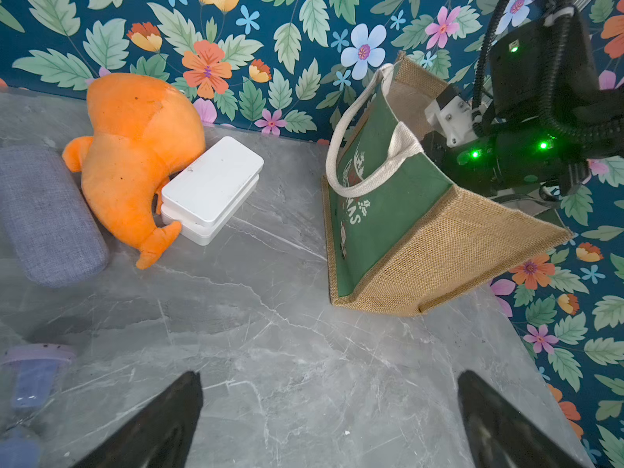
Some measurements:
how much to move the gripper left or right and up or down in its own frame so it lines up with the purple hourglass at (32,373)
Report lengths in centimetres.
23.5 left; 9.5 down

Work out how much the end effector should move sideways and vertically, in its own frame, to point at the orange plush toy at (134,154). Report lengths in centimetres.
21.9 left; 3.2 up

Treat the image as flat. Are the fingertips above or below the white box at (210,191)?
below

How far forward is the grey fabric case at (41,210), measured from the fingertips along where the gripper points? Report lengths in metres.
0.168

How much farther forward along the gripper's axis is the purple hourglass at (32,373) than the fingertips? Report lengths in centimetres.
7.4

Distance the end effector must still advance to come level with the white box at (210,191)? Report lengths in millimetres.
249

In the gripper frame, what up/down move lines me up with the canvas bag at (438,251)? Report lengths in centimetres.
6.0 down

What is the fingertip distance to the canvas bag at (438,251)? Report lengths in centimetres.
23.3

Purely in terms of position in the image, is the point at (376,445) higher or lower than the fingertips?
lower

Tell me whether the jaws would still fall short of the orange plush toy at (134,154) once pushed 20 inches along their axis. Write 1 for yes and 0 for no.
0

